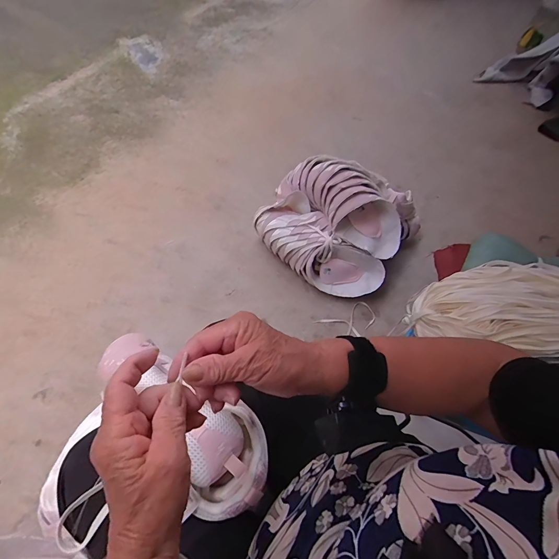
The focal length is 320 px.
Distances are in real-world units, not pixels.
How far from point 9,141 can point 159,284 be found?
3.270ft

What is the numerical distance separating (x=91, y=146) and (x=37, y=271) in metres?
0.658

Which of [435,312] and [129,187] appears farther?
[129,187]

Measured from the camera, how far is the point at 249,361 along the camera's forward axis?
9.84 inches

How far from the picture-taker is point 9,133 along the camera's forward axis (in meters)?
1.368

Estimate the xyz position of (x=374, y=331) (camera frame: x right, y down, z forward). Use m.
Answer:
(0.284, 0.156, 0.960)

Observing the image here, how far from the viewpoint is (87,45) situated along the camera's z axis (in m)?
1.775

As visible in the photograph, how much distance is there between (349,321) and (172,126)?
117.4cm

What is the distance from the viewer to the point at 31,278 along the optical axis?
991mm

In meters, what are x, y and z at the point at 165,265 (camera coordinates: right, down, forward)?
(-0.368, -0.045, 1.036)

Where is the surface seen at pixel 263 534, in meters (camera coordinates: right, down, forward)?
(-0.018, 0.272, 0.342)

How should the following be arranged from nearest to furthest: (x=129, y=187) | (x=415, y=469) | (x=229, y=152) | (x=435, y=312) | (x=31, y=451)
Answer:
1. (x=415, y=469)
2. (x=435, y=312)
3. (x=31, y=451)
4. (x=129, y=187)
5. (x=229, y=152)

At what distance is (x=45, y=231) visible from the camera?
1107 mm

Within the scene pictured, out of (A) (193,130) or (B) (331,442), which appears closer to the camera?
(B) (331,442)

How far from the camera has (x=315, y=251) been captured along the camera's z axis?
0.926 m

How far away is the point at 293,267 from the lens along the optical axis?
1.007m

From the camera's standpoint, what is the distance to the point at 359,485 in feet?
1.069

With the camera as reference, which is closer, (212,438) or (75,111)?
(212,438)

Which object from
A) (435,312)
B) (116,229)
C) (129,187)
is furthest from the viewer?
(129,187)

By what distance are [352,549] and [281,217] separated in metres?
0.818

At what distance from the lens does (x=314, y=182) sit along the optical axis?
939 mm

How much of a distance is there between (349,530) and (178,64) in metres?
2.123

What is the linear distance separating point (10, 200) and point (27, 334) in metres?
0.579
